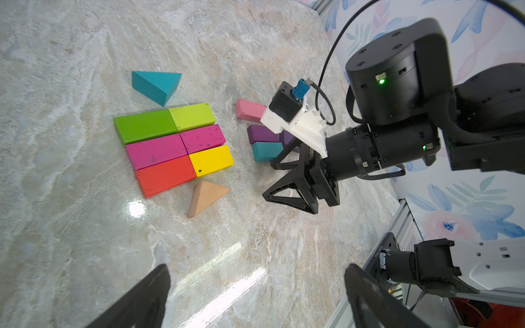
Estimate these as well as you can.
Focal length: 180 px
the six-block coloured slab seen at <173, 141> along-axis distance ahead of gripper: 15.6 cm
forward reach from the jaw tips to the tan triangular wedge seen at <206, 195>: 12.0 cm
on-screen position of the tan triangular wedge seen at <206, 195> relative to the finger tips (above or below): Above
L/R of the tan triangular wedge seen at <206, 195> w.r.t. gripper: Left
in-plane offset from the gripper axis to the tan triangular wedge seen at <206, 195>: 6.3 cm to the left / 4.1 cm down
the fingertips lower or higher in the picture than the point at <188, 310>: Higher
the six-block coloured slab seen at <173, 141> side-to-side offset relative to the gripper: 10.6 cm to the left
